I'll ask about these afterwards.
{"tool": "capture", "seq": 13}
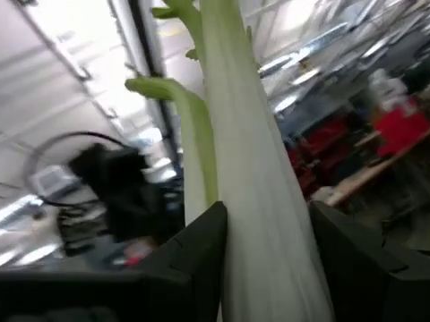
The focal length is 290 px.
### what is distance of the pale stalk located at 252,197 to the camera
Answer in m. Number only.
0.10

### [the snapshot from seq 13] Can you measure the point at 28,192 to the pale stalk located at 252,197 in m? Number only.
4.81

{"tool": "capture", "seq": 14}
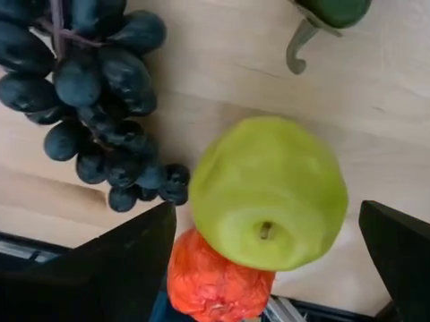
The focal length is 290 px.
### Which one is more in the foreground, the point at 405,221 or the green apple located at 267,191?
point at 405,221

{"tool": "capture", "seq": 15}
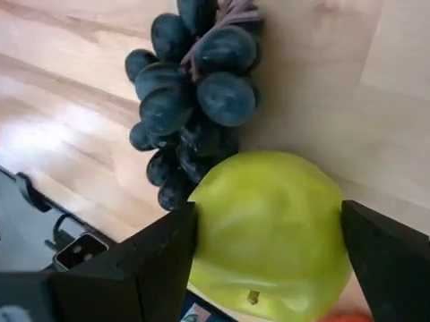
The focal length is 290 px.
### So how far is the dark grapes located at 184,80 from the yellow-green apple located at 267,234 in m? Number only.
0.07

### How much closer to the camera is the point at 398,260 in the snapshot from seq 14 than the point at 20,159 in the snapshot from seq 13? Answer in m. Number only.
3.43

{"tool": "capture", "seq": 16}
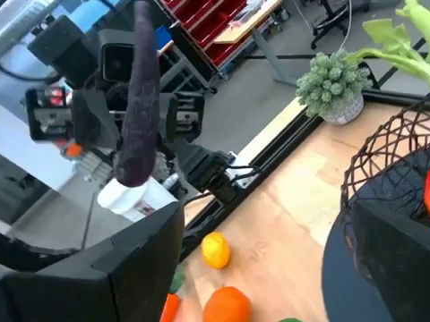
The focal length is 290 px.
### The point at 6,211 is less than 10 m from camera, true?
Yes.

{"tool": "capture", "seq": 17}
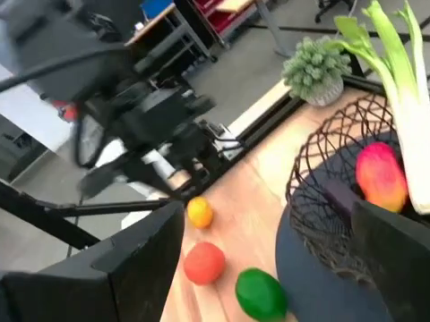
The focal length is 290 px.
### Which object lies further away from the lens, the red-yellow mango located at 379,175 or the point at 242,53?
point at 242,53

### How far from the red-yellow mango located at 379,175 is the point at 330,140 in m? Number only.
0.22

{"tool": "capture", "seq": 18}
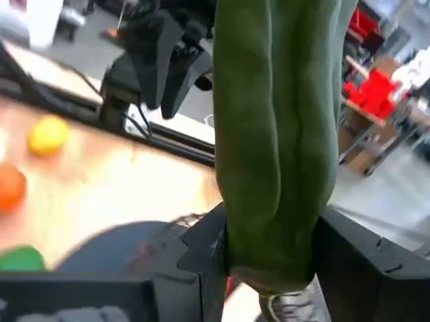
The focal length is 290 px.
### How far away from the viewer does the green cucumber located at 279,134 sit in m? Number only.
0.08

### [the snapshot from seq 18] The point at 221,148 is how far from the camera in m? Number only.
0.08

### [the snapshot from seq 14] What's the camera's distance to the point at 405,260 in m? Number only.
0.08

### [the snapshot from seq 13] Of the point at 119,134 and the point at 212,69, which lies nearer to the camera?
point at 212,69

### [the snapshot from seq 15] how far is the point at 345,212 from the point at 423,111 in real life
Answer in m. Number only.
0.05

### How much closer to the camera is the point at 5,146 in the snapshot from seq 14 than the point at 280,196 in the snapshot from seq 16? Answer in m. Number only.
0.37

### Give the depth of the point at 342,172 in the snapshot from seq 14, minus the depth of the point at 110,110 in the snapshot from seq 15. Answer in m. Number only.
-0.06

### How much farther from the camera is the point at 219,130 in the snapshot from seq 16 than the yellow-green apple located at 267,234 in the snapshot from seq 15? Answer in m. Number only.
3.21

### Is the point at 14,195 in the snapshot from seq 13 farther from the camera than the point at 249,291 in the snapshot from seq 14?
Yes.

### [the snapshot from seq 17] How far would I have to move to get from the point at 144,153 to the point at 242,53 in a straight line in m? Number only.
3.80

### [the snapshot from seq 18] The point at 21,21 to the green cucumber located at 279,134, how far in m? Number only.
2.48

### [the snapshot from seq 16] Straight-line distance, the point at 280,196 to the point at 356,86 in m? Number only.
0.26

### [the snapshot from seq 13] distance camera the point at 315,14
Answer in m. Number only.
4.26

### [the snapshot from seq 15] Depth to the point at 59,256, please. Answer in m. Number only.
0.32

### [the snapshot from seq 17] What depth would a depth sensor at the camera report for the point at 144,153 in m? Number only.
0.32

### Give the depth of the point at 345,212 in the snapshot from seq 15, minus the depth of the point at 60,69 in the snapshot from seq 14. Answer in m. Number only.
-0.02

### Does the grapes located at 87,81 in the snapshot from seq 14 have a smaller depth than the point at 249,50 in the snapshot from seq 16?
Yes.

